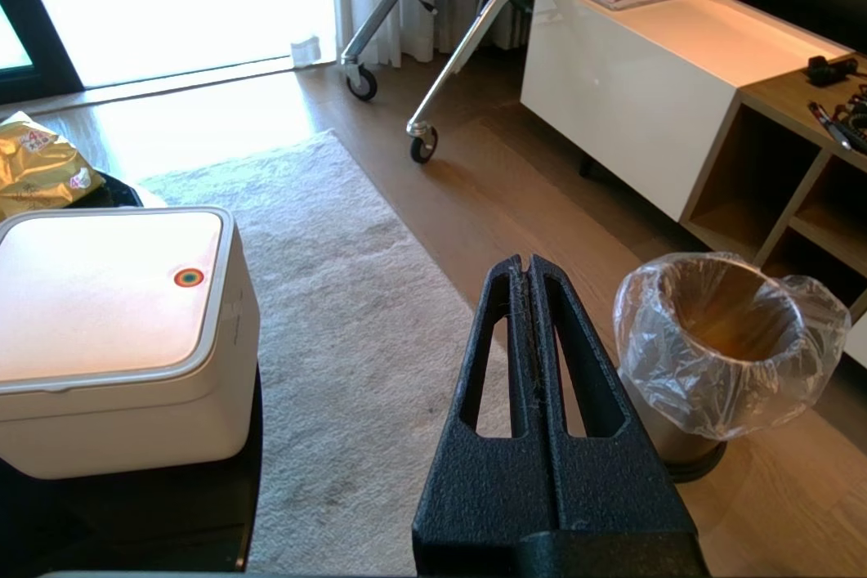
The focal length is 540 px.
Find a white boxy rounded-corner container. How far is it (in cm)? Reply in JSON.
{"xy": [109, 317], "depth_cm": 30.4}
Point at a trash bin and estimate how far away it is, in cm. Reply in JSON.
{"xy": [730, 333], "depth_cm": 81.2}
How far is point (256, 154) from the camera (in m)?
1.440
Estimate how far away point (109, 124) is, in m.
1.502
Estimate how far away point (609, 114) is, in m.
1.238
